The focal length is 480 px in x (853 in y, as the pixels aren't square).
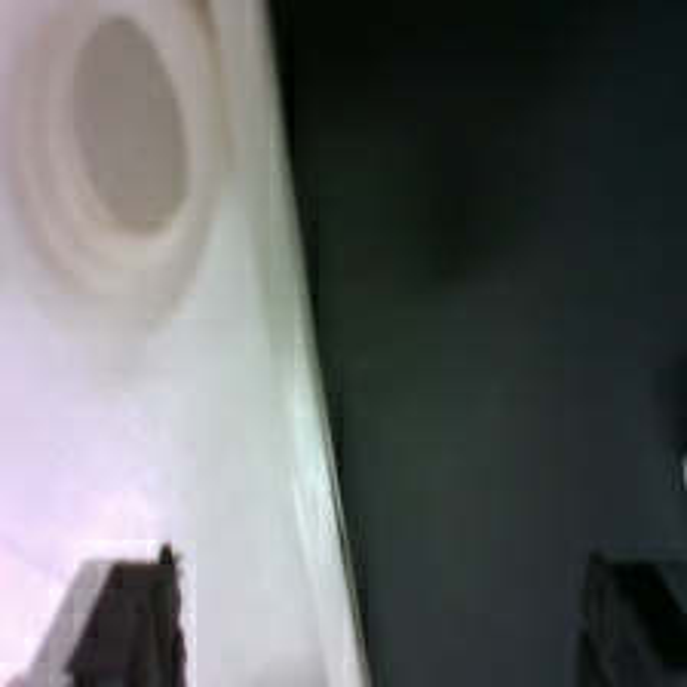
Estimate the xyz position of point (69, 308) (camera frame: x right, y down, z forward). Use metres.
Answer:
(-0.062, -0.004, 0.107)

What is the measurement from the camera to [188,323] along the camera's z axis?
11.1cm

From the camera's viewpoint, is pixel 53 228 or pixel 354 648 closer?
pixel 53 228

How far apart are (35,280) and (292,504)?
0.065 m

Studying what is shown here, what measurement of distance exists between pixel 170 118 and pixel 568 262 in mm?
95

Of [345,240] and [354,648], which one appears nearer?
[345,240]

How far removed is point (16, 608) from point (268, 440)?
6.9cm

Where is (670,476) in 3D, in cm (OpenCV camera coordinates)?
(9.2, 2.2, 13.8)

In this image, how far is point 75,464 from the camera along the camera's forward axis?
11.6 centimetres

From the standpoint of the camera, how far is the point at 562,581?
0.142 meters

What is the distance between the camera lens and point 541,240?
0.388 ft

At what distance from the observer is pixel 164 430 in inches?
4.58

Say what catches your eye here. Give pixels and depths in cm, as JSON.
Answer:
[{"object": "slab", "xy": [154, 369], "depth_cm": 11.3}]

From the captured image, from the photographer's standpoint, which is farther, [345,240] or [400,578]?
[400,578]

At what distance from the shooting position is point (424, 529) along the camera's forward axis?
5.20 inches

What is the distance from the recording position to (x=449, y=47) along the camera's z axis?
0.106 metres

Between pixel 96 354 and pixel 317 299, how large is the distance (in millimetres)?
50

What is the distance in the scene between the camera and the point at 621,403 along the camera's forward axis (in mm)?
131
